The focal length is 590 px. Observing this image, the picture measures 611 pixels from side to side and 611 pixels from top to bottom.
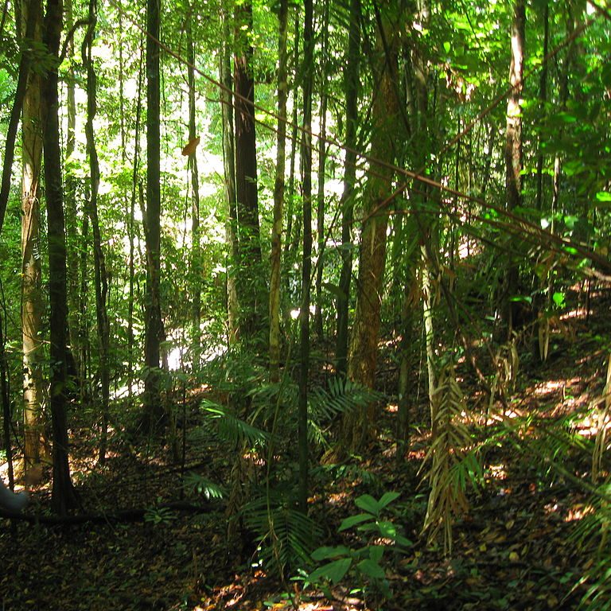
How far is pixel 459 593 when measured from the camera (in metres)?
3.28

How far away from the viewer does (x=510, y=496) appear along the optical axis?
13.9 ft

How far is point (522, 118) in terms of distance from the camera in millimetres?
4578

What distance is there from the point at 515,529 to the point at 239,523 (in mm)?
2152

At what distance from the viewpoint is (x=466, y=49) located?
422 centimetres

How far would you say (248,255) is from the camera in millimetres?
8664

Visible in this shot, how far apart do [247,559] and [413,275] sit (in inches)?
118

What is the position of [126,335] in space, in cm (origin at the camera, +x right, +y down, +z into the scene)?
(-307, 51, 1009)

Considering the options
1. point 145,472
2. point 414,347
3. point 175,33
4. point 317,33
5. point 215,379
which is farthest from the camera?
point 175,33

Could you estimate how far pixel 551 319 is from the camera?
2324 millimetres

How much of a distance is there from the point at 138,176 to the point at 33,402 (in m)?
4.72

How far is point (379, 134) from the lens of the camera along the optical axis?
239 cm

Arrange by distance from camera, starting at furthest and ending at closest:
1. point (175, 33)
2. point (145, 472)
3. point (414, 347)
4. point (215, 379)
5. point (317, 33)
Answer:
point (175, 33), point (145, 472), point (215, 379), point (414, 347), point (317, 33)

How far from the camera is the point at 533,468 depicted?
4430mm

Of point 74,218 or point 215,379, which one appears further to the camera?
point 74,218

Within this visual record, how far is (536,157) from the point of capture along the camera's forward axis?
16.3ft

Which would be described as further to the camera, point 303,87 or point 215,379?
point 215,379

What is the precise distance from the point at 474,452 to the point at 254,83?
8.83 metres

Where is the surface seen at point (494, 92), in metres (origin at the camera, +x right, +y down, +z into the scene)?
(1.83, -2.06, 5.70)

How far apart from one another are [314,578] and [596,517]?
1.21 meters

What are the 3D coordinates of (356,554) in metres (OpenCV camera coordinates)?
(0.25, 1.19, 2.82)

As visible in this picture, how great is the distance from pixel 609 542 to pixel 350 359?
3.65 meters

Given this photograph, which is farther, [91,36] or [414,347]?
[91,36]
